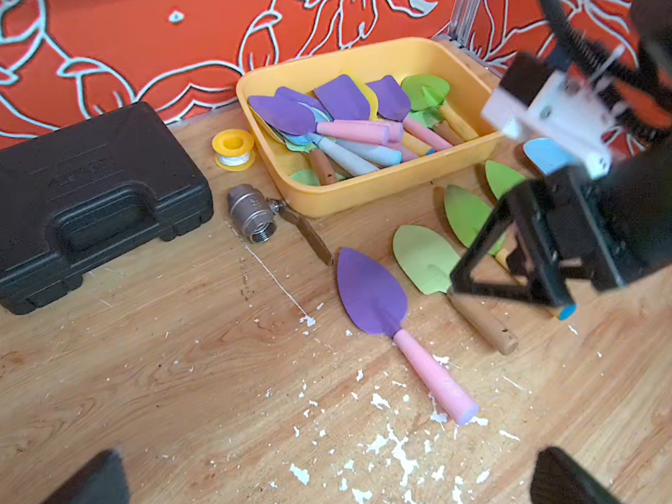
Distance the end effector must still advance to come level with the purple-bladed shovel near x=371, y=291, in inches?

13.4 in.

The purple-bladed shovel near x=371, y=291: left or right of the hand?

Right.

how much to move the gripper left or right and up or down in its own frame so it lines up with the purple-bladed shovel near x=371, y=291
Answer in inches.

2.0 in right, 7.4 in down.

